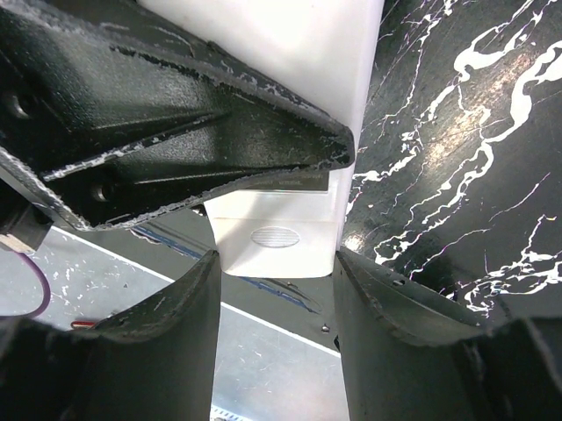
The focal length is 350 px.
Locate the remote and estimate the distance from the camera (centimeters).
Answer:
(290, 237), 14.0 centimeters

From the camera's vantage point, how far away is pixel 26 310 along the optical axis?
543 mm

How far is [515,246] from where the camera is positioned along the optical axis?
28.9cm

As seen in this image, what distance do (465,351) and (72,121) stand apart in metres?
0.099

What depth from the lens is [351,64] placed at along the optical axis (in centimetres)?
8.0

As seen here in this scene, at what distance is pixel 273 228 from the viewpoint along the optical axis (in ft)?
0.450

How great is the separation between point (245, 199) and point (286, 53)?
6.1 cm

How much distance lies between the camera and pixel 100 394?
0.165 ft

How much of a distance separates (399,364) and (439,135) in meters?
0.215

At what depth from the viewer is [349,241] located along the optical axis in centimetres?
32.1

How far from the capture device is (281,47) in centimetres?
7.7

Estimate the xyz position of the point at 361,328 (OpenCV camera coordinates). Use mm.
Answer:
(20, 30, 91)

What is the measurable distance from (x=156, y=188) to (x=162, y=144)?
16 millimetres

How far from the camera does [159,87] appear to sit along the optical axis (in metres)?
0.079

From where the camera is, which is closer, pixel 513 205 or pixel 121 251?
pixel 513 205

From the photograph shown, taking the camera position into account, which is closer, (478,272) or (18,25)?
(18,25)

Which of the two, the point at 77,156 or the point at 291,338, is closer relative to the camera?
the point at 77,156

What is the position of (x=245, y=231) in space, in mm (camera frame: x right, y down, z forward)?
(-16, 7, 139)
